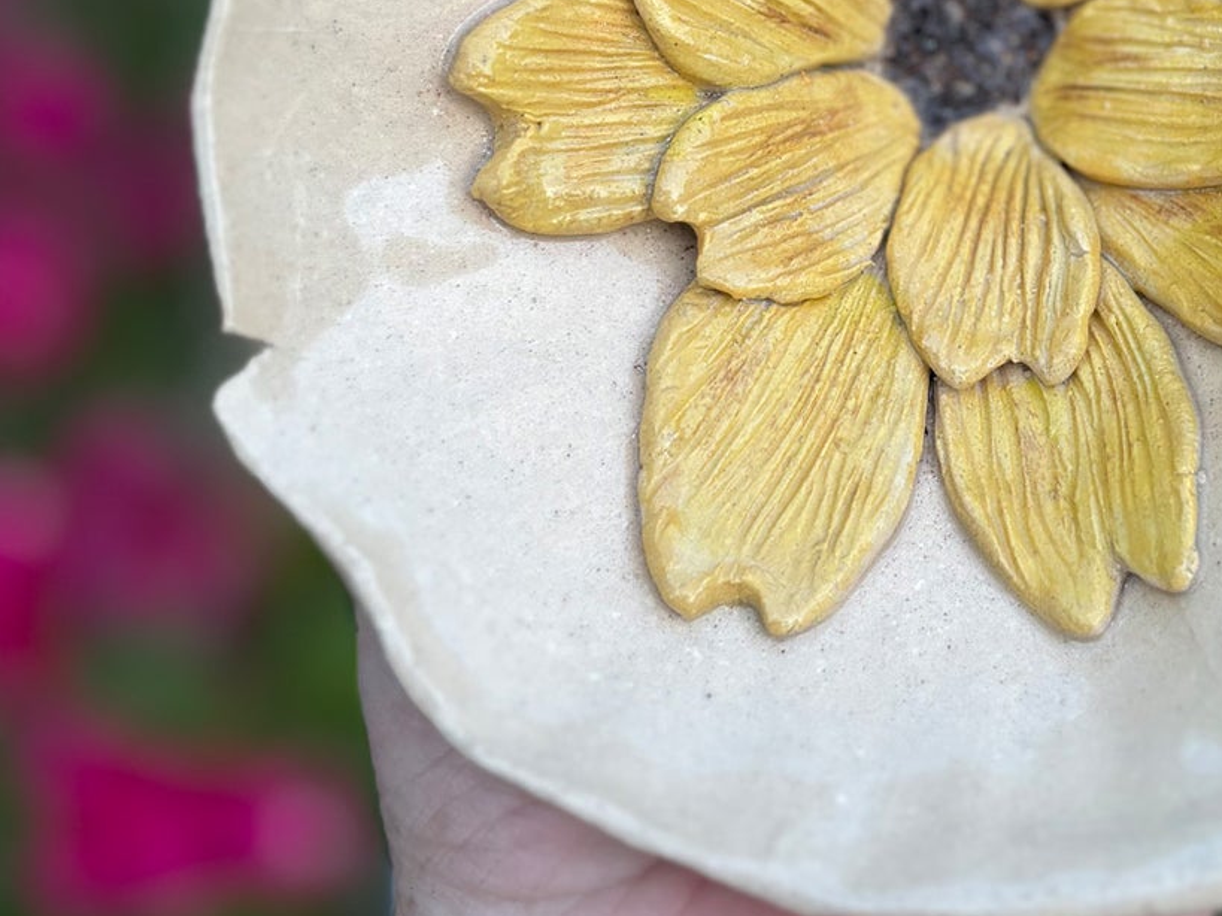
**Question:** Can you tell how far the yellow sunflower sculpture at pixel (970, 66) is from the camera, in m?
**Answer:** The depth is 0.380m.

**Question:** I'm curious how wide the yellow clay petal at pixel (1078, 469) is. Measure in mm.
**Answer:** I'd say 26mm.

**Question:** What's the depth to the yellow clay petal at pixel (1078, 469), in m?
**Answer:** Around 0.365m.

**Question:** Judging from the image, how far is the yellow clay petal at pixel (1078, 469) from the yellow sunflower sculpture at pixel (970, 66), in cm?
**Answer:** Just about 4.3cm.

